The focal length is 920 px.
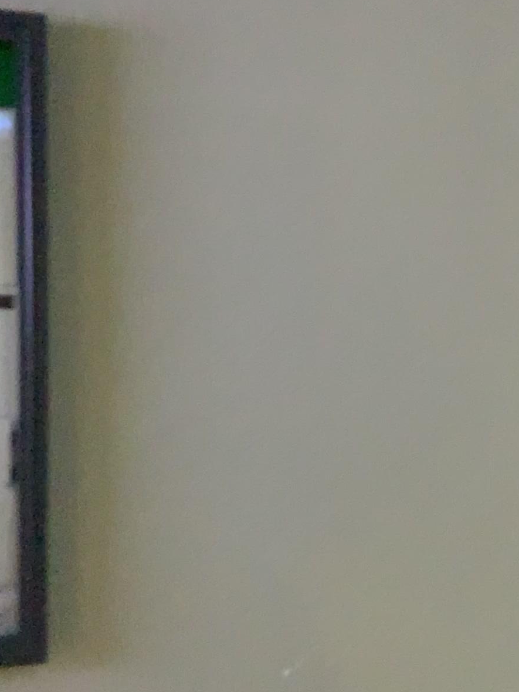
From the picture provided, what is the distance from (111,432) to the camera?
1.71 metres

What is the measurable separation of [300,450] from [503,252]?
586 mm

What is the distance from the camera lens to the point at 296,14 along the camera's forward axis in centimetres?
173

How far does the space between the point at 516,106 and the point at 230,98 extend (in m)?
0.60

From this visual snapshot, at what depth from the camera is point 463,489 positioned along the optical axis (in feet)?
6.27

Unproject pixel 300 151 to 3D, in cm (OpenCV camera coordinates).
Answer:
(8, -37, 176)

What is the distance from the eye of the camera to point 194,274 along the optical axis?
5.67 ft

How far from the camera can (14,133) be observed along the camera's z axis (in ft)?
5.29

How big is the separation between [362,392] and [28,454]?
65cm

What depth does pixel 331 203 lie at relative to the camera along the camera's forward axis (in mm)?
1783

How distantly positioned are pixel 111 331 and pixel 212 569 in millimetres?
501

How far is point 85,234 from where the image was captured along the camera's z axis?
1671 millimetres

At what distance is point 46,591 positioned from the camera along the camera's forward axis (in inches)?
67.0

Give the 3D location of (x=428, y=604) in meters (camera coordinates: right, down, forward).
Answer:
(0.35, 0.54, 1.91)

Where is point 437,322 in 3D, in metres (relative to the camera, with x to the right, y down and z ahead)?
(0.36, -0.05, 1.86)

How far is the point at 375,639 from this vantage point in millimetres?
1885

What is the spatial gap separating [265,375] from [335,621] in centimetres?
53
